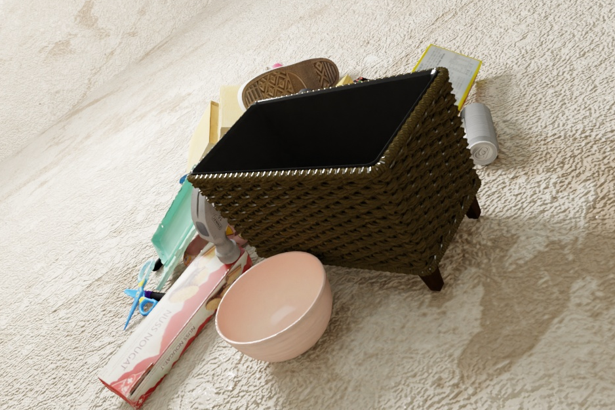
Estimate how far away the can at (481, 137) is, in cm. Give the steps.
Edge pixels: (472, 103), (489, 164)
Physical span parallel to the image plane ≈ 8.9 cm
Span in the image = √((489 − 472)² + (164 − 103)²) = 63 px
Focal length ≈ 600 px
Distance = focal length × physical span / span in the image = 600 × 8.9 / 63 = 84.8 cm
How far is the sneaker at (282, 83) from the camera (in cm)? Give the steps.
Edge pixels: (239, 94), (338, 68)
Physical span parallel to the image plane ≈ 21.9 cm
Span in the image = √((338 − 239)² + (94 − 68)²) = 102 px
Distance = focal length × physical span / span in the image = 600 × 21.9 / 102 = 128.8 cm
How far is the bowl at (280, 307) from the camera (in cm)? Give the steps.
Edge pixels: (217, 307), (332, 306)
Physical span parallel to the image plane ≈ 14.2 cm
Span in the image = √((332 − 217)² + (307 − 306)²) = 115 px
Distance = focal length × physical span / span in the image = 600 × 14.2 / 115 = 74.1 cm
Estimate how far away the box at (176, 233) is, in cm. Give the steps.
Edge pixels: (184, 177), (152, 289)
Physical span parallel to the image plane ≈ 19.5 cm
Span in the image = √((184 − 152)² + (289 − 177)²) = 116 px
Distance = focal length × physical span / span in the image = 600 × 19.5 / 116 = 100.9 cm
